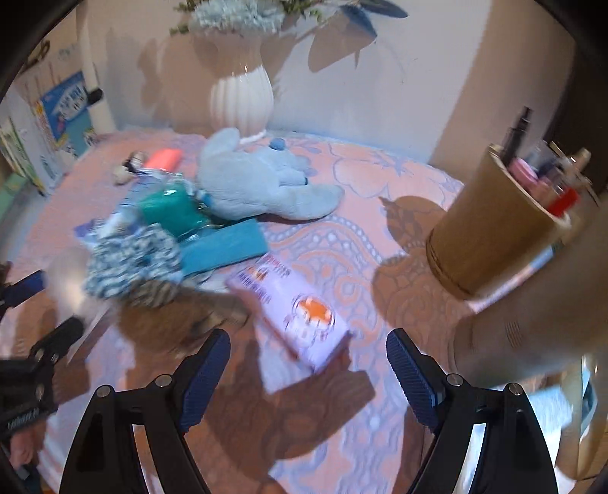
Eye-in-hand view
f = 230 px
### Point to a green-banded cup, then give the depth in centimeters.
I can't see the green-banded cup here.

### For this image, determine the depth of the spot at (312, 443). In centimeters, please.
It's 11.9 cm away.

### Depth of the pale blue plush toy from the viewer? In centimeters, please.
About 17.3 cm.

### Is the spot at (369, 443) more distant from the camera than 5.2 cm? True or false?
True

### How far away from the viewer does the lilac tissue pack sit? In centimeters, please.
Maybe 14.4 cm.

